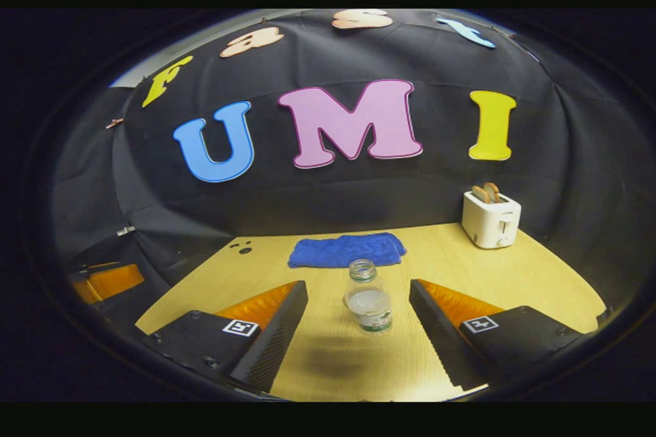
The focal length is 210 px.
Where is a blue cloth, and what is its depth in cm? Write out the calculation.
Pixel: (318, 252)
Opposite edges: (291, 255), (403, 247)
Size in pixels = sqrt((403 - 291)^2 + (255 - 247)^2) = 112 px
Real size: about 37.2 cm
Distance from the camera = focal length * real size / size in pixels = 210 * 37.2 / 112 = 69.8 cm
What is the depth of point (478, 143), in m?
0.556
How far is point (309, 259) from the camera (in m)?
0.648
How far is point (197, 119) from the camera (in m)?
0.536
